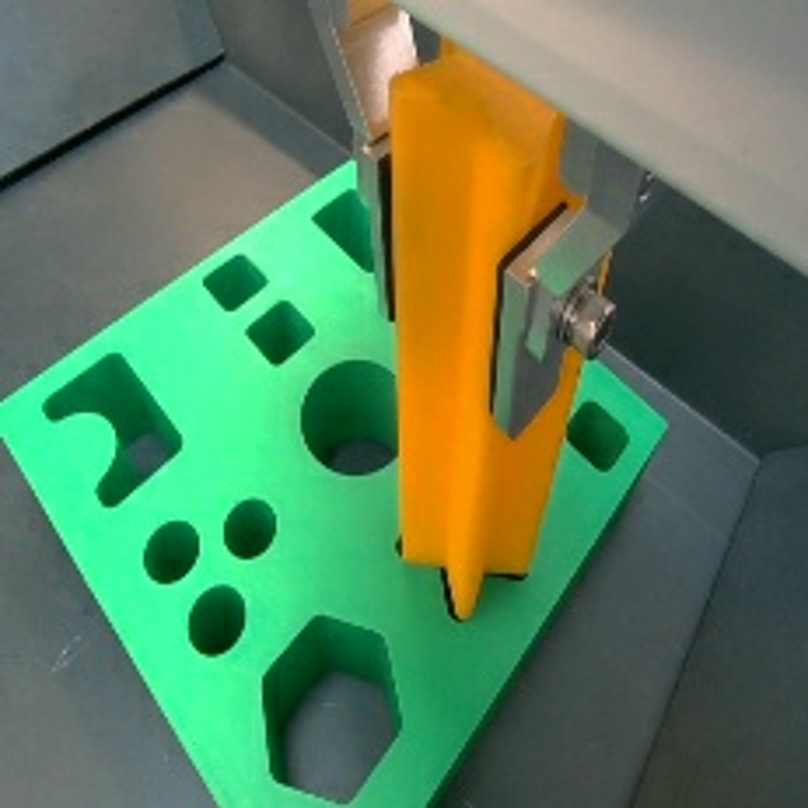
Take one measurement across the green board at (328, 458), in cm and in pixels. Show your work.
True size: about 22.3 cm
Edge pixels: (197, 270), (496, 697)
Size in the image = sqrt((496 - 197)^2 + (697 - 270)^2) = 521 px
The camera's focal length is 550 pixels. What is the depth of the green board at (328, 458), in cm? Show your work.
Distance from the camera = focal length * true size / size in the image = 550 * 22.3 / 521 = 23.5 cm
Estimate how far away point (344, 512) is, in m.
0.235
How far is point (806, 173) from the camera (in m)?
0.061
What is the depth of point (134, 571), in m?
0.216
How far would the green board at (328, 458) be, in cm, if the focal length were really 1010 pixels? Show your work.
Distance from the camera = focal length * true size / size in the image = 1010 * 22.3 / 521 = 43.2 cm
